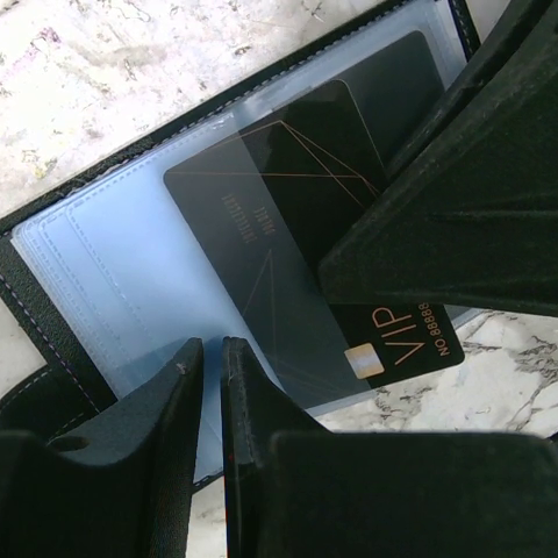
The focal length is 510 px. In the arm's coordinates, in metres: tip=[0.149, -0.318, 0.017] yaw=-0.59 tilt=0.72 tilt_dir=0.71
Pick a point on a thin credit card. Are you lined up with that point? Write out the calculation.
Thin credit card: at (274, 191)
Where the gripper would land, going straight down: (206, 339)
Offset right in the image ≈ 0.018 m
Offset up in the image ≈ 0.046 m
Image right, in the arm's axes = (cos(yaw), sin(yaw)) = (cos(-0.59), sin(-0.59)) = (0.831, -0.556)
Image up, in the arm's axes = (-sin(yaw), cos(yaw)) = (0.556, 0.831)
Move = offset right × image right + offset up × image up = 0.018 × (0.831, -0.556) + 0.046 × (0.556, 0.831) = (0.041, 0.028) m
Target = tip + move = (0.149, -0.318) + (0.041, 0.028) = (0.190, -0.290) m
Distance to move = √(0.041² + 0.028²) = 0.050 m
Lined up (within 0.02 m)? 0.050 ≥ 0.02, so no
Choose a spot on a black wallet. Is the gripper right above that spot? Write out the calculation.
Black wallet: at (63, 394)
Where the gripper would land, going straight down: (206, 339)
Offset right in the image ≈ -0.043 m
Offset up in the image ≈ -0.012 m
Image right, in the arm's axes = (cos(yaw), sin(yaw)) = (cos(-0.59), sin(-0.59)) = (0.831, -0.556)
Image up, in the arm's axes = (-sin(yaw), cos(yaw)) = (0.556, 0.831)
Move = offset right × image right + offset up × image up = -0.043 × (0.831, -0.556) + (-0.012) × (0.556, 0.831) = (-0.042, 0.014) m
Target = tip + move = (0.149, -0.318) + (-0.042, 0.014) = (0.107, -0.304) m
Distance to move = √((-0.042)² + 0.014²) = 0.044 m
Lined up (within 0.02 m)? 0.044 ≥ 0.02, so no
